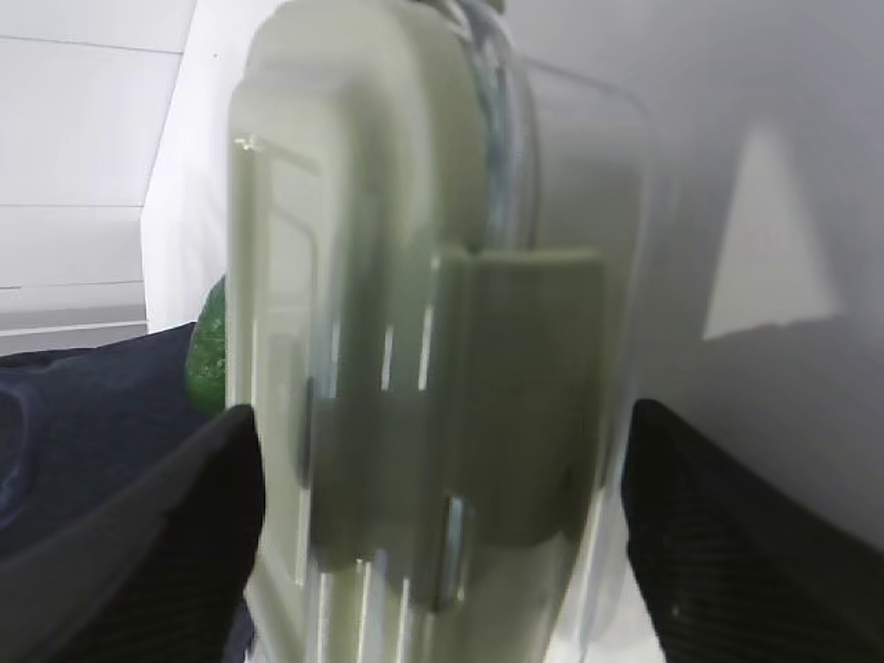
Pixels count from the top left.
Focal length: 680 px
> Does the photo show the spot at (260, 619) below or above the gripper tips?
below
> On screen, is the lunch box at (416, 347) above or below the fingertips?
above
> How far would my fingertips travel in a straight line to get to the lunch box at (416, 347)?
1.4 in
